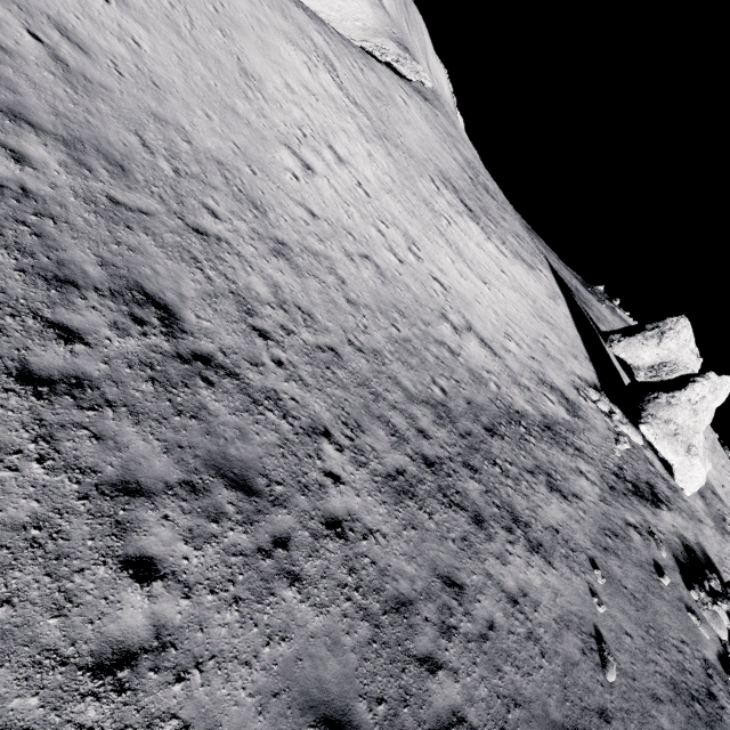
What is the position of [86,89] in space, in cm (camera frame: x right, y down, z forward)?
(-709, -700, 928)

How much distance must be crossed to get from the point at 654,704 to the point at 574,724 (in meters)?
4.19

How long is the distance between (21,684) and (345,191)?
17.3m

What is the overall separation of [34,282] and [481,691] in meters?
11.8

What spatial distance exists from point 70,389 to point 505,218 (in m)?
36.1

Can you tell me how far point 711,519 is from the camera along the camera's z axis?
24.1 meters

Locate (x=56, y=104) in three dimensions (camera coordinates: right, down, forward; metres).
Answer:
(-7.14, -6.03, 8.45)

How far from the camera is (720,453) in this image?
231 ft

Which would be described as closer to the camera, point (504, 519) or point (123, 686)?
point (123, 686)

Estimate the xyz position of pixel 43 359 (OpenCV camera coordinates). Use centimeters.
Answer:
(-517, -8, 588)

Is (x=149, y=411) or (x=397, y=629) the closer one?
(x=149, y=411)

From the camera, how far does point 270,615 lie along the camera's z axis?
6.05 metres

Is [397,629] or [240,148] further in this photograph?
[240,148]

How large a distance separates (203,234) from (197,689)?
31.8 ft

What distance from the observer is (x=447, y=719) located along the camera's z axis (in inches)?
275

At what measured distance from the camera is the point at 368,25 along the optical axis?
183 feet

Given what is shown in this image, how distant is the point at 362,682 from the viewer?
639 centimetres

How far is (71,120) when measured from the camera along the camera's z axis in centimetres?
855

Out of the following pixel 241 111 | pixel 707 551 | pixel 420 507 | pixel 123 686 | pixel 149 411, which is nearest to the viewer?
pixel 123 686

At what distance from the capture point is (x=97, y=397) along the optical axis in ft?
20.0

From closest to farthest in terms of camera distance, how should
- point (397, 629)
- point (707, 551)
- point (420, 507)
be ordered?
point (397, 629) < point (420, 507) < point (707, 551)

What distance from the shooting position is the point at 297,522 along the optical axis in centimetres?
730

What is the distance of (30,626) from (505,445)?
13.8 meters
